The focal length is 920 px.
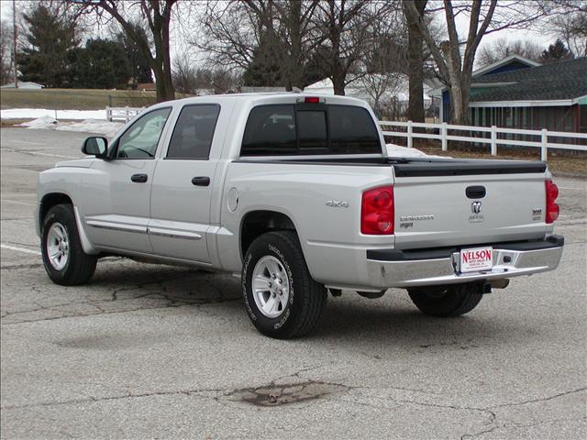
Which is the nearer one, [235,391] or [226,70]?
[235,391]

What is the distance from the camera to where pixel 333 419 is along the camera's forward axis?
517 centimetres

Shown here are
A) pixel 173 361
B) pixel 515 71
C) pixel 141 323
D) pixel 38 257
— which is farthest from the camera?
pixel 515 71

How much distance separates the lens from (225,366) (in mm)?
6238

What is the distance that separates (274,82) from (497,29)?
752 inches

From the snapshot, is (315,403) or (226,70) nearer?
(315,403)

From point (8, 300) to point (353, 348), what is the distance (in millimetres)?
3539

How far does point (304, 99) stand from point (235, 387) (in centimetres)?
313

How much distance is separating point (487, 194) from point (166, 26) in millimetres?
40134

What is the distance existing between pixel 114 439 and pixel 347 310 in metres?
3.77

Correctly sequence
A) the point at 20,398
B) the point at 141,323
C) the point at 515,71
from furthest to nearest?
the point at 515,71 → the point at 141,323 → the point at 20,398

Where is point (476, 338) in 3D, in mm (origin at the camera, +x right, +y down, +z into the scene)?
(1430, 928, 7156)

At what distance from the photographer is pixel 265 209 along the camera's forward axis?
7070mm

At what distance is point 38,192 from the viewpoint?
9.67 metres

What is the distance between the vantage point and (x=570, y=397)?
562 centimetres

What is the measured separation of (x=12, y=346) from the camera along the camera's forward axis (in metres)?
6.67

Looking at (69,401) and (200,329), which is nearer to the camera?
(69,401)

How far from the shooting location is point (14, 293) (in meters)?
8.75

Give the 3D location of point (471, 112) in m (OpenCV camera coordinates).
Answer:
(7.89, -4.76, 40.47)

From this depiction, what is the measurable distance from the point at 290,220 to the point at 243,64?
43.5 m

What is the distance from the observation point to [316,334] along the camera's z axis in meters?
7.23

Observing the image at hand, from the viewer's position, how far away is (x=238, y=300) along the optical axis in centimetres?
861

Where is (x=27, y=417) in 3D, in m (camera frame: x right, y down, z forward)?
(-1.44, 1.07, 4.96)
